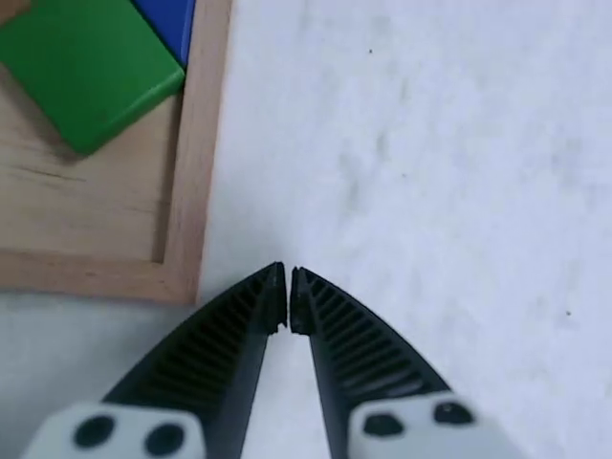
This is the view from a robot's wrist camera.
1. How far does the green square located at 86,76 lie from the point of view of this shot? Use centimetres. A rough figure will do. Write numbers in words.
eleven centimetres
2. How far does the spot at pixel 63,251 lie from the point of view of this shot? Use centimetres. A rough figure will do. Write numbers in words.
twelve centimetres
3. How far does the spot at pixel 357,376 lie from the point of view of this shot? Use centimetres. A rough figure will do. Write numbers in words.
nine centimetres
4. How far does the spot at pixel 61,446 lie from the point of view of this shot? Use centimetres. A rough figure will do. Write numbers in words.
seven centimetres
